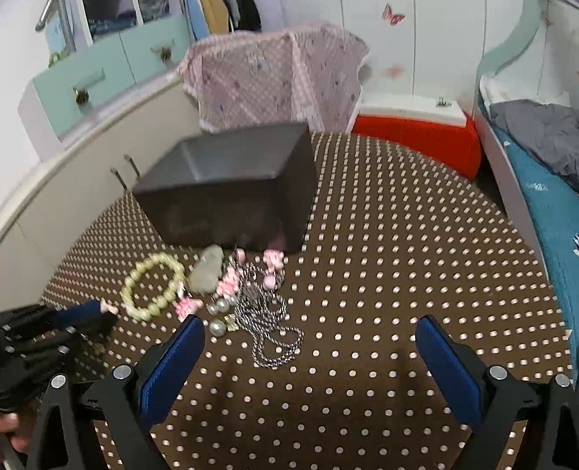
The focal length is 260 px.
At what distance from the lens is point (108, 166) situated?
671 millimetres

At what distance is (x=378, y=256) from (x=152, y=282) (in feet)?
0.64

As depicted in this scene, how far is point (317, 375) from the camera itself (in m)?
0.14

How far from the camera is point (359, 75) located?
1305 mm

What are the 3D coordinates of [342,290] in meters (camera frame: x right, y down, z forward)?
(0.036, 0.038, 0.178)

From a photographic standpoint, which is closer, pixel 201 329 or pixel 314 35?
pixel 201 329

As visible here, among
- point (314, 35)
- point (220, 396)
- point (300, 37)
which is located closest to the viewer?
point (220, 396)

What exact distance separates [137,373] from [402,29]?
161.8 centimetres

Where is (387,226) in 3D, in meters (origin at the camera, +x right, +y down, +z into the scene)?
(0.080, -0.008, 0.208)

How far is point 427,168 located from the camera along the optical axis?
248 mm

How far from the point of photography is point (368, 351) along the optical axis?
14.3cm

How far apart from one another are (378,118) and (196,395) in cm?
131.8

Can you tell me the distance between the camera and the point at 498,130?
2.734 feet

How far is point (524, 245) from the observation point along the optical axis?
0.534 feet

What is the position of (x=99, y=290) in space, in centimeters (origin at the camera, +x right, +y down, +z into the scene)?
(-20.3, 5.6, 22.4)

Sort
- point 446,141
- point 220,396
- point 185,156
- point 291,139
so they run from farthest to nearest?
point 446,141, point 185,156, point 291,139, point 220,396

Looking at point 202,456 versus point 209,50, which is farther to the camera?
point 209,50

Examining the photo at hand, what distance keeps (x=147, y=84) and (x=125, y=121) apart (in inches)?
9.60

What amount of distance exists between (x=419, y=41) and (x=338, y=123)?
71.7 cm

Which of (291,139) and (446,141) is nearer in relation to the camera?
(291,139)

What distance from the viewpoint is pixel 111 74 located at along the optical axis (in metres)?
0.64

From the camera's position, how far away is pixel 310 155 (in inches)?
8.84

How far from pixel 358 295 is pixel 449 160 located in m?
1.31
